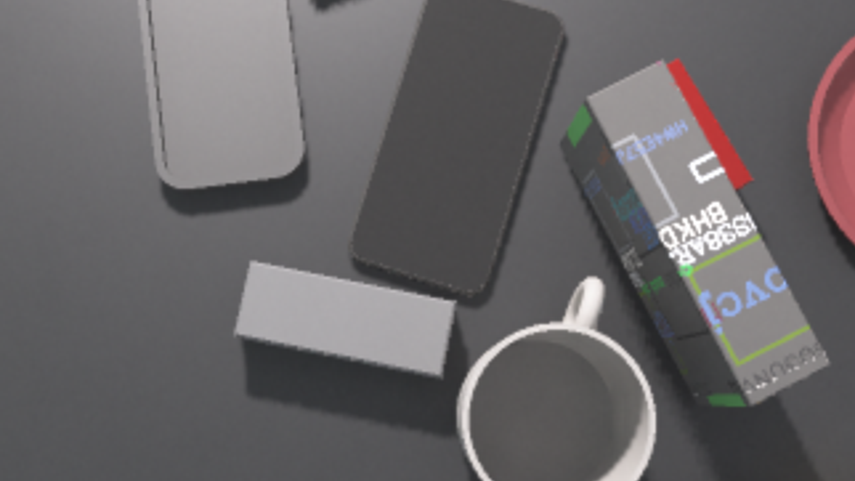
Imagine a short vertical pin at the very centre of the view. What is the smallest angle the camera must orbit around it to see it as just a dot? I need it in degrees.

7°

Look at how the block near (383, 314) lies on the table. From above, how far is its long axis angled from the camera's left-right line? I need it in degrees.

11°

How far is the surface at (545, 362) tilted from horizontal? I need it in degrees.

0°

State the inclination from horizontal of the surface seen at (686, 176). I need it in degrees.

0°

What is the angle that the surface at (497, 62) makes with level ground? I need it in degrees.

0°

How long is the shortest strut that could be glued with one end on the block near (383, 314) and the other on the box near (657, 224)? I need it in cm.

8.9 cm

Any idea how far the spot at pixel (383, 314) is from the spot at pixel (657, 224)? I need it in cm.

14.8 cm

